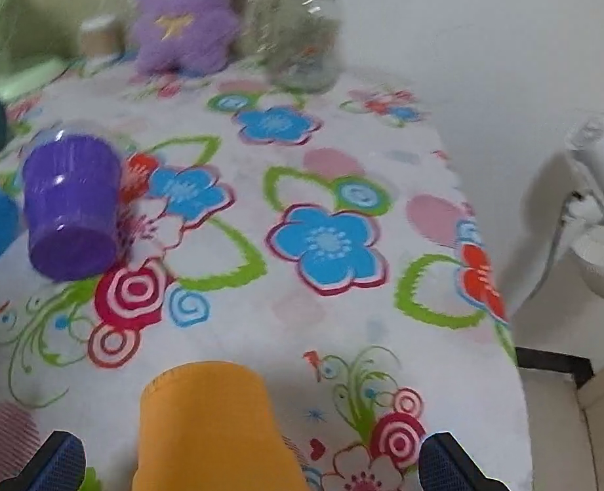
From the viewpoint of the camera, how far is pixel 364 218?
29.6 cm

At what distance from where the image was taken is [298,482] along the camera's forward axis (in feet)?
0.360

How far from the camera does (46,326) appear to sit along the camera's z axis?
193 millimetres

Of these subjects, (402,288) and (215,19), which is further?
(215,19)

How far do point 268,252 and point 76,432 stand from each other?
156mm

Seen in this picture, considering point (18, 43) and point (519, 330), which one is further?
point (519, 330)

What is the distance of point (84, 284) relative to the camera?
0.716ft

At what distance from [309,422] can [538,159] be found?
0.677 m

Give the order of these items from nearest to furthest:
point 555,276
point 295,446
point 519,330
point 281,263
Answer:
point 295,446, point 281,263, point 555,276, point 519,330

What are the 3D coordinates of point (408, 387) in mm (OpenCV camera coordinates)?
(58, 72, 200)

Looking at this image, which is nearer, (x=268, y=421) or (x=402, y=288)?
(x=268, y=421)

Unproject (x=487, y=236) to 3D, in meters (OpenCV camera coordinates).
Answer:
(0.379, -0.031, 0.767)

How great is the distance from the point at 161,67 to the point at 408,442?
0.504 m

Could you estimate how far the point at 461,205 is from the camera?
1.100ft

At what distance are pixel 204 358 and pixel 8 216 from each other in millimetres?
172

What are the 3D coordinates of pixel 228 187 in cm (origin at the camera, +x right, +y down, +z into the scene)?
(-5.4, -4.5, 30.2)

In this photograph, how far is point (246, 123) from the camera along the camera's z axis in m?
0.385

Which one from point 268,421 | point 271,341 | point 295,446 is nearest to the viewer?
point 268,421

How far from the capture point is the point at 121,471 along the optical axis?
14.5 cm

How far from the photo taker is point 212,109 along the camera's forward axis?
0.406 m

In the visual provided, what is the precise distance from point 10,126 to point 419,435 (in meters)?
0.500

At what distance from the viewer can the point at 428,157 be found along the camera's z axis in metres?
0.389

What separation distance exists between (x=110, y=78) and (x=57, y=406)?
0.461 metres
